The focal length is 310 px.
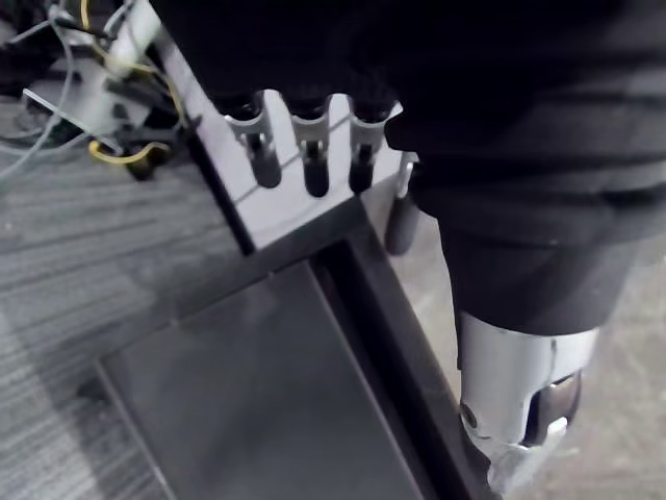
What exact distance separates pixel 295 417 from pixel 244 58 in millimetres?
211

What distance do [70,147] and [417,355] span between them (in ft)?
2.663

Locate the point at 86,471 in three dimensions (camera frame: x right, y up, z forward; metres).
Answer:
(-0.408, -0.339, 0.503)

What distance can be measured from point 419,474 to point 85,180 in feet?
2.588

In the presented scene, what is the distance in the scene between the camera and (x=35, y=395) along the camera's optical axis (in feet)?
1.591

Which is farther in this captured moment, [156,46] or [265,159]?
[156,46]

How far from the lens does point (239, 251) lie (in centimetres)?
90.7

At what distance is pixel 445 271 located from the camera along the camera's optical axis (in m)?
0.136

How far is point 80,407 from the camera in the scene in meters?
0.523

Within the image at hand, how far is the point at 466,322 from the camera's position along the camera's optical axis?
7.7 cm

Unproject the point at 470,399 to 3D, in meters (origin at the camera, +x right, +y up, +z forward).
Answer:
(0.034, -0.037, 0.083)

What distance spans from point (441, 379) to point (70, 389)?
2.086ft

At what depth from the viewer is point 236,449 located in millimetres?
266

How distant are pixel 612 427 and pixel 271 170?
184 millimetres

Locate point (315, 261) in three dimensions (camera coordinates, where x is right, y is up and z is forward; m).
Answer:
(-0.014, -0.001, 0.174)

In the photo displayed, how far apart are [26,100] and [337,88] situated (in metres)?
0.888

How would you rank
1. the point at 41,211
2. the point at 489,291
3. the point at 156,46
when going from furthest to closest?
the point at 156,46
the point at 41,211
the point at 489,291

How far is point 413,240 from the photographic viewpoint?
0.451 ft

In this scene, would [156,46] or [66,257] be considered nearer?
[66,257]

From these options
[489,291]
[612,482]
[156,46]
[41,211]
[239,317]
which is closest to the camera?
[489,291]

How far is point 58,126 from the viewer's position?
64.9cm

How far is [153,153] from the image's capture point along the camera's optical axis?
31.02 inches

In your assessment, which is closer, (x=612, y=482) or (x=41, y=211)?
(x=612, y=482)
